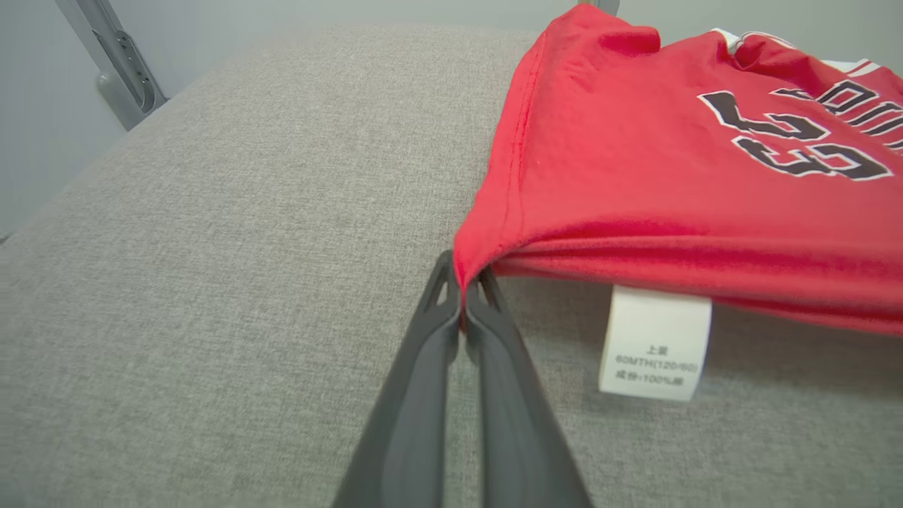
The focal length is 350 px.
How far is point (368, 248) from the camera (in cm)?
15.9
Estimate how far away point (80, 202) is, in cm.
18.8
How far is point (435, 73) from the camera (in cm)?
27.1
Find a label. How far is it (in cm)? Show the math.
Pixel: (654, 342)
Edges: (648, 397), (663, 292)
Span in the image = √((663 - 648)² + (397 - 292)²) = 106 px
Physical span ≈ 3.2 cm
Depth = focal length × physical span / span in the image = 350 × 3.2 / 106 = 10.6 cm
